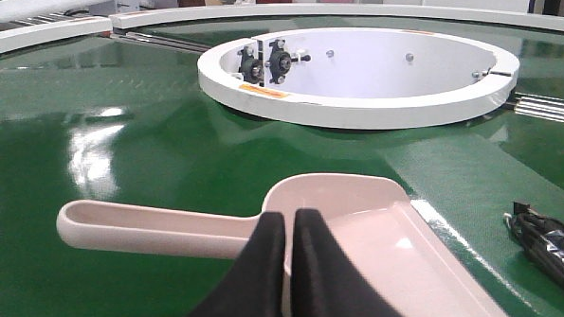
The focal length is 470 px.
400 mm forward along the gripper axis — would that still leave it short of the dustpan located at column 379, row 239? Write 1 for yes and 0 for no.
0
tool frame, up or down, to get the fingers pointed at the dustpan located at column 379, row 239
Down.
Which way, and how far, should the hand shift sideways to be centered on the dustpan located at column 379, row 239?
Right by 81 mm.
